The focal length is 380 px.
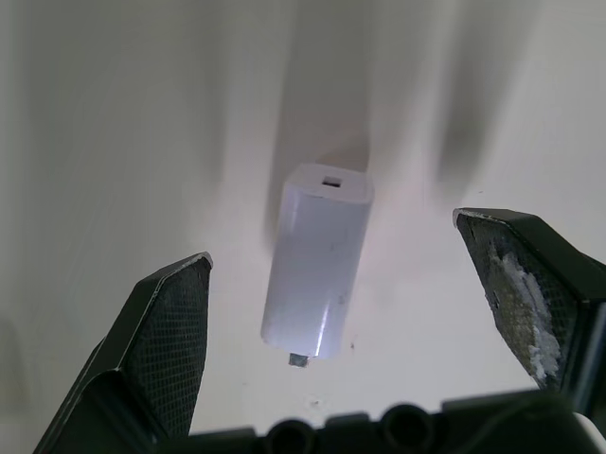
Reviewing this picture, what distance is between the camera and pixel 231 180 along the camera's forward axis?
128 mm

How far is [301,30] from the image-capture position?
0.109m

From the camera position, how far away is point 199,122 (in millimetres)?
123

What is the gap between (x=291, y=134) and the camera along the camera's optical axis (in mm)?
120

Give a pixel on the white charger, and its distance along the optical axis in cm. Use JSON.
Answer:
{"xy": [317, 260], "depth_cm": 9.7}

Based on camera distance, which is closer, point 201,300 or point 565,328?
point 565,328

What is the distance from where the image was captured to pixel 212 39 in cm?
11.3

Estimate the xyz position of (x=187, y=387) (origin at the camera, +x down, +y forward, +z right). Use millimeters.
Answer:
(35, 80, -24)

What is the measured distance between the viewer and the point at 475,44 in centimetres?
10.5

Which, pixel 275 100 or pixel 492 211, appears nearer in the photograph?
pixel 492 211

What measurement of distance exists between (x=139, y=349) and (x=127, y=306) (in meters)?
0.011

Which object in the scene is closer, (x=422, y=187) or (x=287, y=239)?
(x=287, y=239)

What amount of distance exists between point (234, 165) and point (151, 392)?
3.07 inches

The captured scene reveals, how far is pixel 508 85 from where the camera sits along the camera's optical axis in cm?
10.8

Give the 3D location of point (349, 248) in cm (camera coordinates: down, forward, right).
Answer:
(0.6, 9.5, 1.3)

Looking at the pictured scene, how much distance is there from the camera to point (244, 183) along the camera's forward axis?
0.128 m

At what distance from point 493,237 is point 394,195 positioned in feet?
0.139

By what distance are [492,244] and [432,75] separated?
0.181 feet
